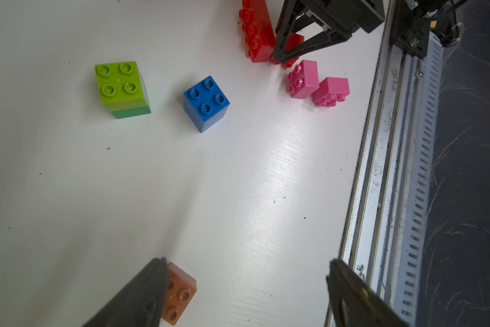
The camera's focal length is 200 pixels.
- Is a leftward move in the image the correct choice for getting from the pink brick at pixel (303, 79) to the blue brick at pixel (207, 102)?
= yes
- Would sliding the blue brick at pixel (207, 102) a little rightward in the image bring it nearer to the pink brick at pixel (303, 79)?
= yes
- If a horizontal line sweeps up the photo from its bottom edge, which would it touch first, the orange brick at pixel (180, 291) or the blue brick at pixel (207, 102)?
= the orange brick
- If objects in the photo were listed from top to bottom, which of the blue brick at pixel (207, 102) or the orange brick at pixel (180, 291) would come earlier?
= the blue brick
